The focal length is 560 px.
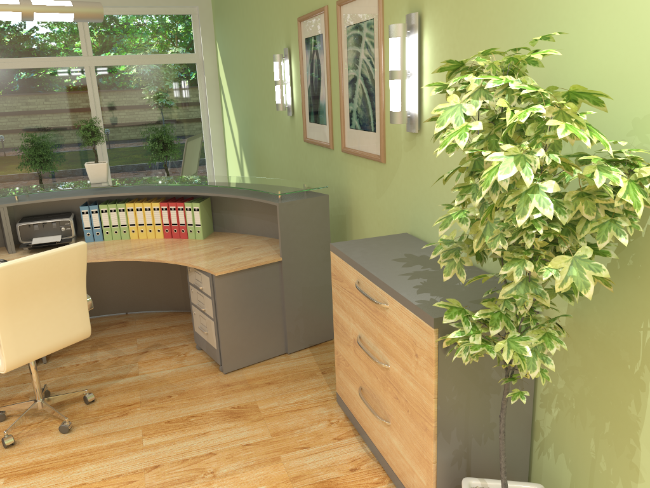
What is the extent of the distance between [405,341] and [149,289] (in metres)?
3.04

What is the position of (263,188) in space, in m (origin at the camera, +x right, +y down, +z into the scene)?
(-0.42, -0.38, 3.84)

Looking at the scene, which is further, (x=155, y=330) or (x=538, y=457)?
(x=155, y=330)

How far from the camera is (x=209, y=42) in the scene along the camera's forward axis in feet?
28.1

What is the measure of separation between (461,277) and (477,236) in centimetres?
22

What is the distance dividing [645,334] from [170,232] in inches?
134

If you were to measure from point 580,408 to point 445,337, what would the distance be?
2.02 feet

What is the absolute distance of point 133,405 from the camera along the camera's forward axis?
338cm

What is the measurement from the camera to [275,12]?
206 inches

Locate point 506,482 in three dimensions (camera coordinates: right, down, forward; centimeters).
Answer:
(64, 84, 199)

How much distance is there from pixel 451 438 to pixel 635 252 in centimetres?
98

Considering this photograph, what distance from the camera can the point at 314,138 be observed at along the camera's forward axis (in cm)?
460

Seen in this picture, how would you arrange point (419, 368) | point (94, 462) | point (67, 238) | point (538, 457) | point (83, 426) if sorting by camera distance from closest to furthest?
1. point (419, 368)
2. point (538, 457)
3. point (94, 462)
4. point (83, 426)
5. point (67, 238)

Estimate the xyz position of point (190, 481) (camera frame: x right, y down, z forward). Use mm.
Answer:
(-646, 1139, 2697)

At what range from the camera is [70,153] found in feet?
27.6

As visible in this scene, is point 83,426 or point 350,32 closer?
point 83,426

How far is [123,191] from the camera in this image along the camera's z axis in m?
4.32

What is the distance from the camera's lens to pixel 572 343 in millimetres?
2057

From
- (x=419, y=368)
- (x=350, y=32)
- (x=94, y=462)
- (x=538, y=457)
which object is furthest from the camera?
(x=350, y=32)

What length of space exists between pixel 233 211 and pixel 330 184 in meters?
0.78

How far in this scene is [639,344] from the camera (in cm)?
177

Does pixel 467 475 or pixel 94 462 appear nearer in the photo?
pixel 467 475

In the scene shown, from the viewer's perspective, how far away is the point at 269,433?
9.99 feet
